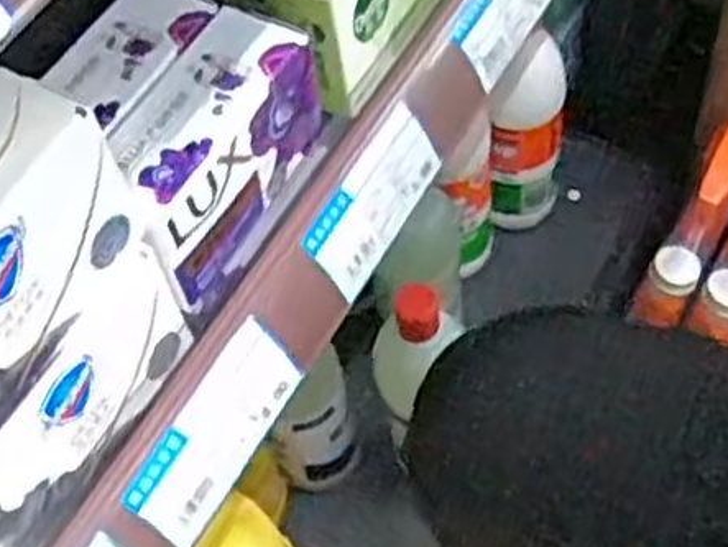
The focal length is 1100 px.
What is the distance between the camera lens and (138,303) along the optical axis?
34.7 centimetres

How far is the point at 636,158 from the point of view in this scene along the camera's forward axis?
0.944 metres

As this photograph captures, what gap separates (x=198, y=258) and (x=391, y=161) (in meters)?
0.110

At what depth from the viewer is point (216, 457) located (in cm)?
39.5

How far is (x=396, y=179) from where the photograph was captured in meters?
0.451

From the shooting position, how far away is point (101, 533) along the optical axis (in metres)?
0.363

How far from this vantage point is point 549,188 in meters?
0.921

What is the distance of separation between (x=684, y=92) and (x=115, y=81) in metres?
0.655

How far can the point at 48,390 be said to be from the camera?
32.2cm

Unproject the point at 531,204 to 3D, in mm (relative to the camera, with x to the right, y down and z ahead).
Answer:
(141, -58, 918)

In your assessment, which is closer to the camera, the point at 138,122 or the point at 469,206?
the point at 138,122

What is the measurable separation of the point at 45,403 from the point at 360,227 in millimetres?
157

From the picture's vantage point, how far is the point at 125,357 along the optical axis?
350 millimetres

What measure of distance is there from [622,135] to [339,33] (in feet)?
1.935

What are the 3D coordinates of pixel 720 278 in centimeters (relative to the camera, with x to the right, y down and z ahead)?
(24.3, 0.3, 74.5)

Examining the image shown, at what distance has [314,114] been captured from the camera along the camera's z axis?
40.4cm

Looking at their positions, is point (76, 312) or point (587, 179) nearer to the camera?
point (76, 312)

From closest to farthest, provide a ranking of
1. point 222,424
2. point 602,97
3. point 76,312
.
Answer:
point 76,312 < point 222,424 < point 602,97

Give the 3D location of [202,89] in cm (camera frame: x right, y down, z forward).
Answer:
(-5.3, -6.1, 36.3)

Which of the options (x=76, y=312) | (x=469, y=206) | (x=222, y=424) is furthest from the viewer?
(x=469, y=206)

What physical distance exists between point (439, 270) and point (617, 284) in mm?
259

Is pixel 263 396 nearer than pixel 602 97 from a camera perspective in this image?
Yes
